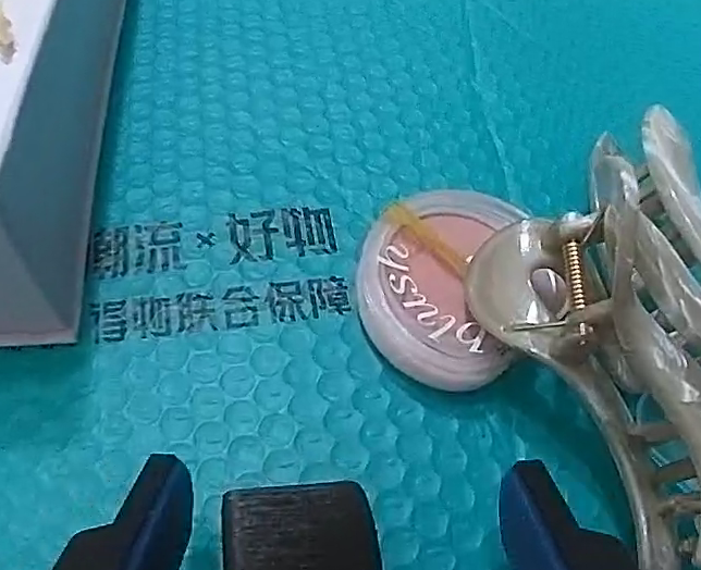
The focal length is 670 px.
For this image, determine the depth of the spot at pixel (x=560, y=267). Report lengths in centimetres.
~14.5 cm
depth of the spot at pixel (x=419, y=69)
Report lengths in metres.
~0.214 m
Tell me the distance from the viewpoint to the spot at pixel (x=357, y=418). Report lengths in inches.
~6.1 in
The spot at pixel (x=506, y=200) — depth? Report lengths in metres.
~0.190 m
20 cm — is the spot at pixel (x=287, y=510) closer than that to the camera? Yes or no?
yes
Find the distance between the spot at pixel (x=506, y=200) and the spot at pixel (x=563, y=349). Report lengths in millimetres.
~66 mm
